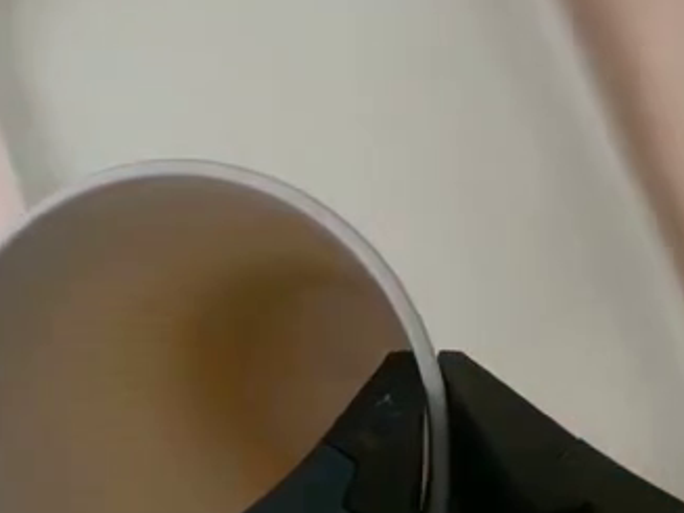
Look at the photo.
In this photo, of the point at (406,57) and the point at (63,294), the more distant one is the point at (406,57).
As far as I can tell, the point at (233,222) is 5.1 in from the camera.
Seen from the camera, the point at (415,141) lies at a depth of 12.8 in.
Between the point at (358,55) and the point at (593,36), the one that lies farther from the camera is the point at (358,55).
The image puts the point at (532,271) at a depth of 11.8 in.
